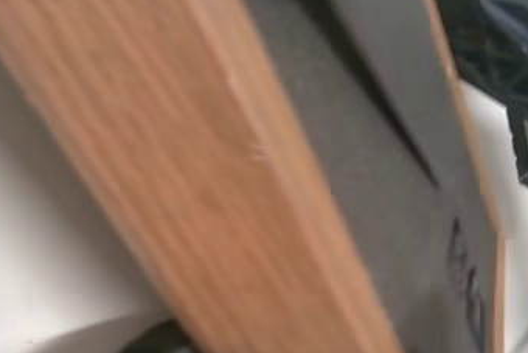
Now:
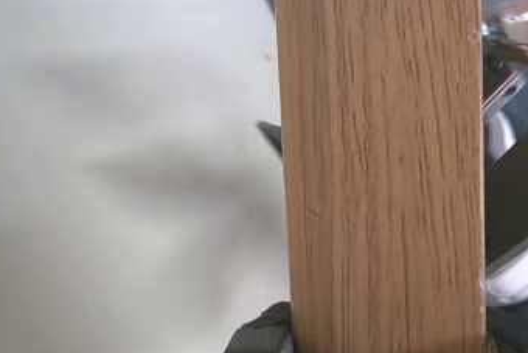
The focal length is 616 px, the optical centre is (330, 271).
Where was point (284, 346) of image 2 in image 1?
on the gripper
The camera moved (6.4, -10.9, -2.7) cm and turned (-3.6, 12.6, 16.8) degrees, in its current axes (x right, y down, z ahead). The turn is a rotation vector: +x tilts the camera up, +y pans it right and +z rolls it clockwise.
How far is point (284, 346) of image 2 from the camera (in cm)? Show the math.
Match in image 1: it moves with the camera, so can't triangulate
Estimated depth ≈ 8.4 cm
